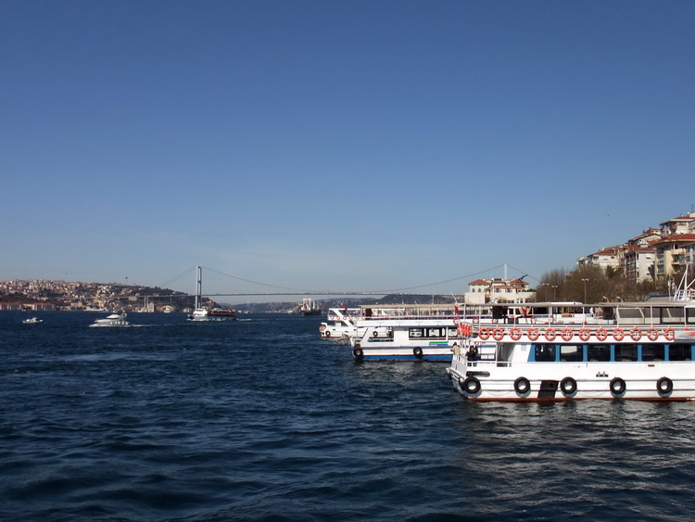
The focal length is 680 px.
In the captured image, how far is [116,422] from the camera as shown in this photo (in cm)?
2381

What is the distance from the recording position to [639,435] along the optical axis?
67.6 feet

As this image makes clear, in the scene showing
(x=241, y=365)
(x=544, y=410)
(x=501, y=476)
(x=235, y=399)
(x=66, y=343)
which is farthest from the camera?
(x=66, y=343)

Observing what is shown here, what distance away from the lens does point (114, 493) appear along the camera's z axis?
14.9 meters

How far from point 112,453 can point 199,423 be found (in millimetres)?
5077

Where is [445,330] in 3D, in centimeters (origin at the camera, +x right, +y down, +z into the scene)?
(675, 481, 4696)

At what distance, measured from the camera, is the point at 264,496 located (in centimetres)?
1456

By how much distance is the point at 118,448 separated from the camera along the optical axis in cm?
1950

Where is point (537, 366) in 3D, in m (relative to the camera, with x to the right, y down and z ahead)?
(7.48, 4.16, 26.68)

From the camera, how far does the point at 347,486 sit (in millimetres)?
15328

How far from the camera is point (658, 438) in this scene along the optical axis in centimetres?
2024

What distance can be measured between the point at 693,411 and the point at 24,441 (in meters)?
22.5

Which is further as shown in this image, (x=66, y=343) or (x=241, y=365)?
(x=66, y=343)

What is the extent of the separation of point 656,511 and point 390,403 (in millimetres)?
15225

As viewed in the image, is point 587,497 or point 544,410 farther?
point 544,410

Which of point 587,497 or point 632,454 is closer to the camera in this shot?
point 587,497

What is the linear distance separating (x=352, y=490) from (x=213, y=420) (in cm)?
1043

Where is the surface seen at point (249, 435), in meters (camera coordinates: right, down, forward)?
(-3.05, 5.46, 21.50)

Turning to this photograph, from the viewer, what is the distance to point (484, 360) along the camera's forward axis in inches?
1084

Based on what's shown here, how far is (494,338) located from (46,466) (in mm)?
16418

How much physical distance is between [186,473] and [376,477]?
15.1ft

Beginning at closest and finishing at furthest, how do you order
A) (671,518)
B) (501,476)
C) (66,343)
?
(671,518)
(501,476)
(66,343)

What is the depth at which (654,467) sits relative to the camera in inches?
662
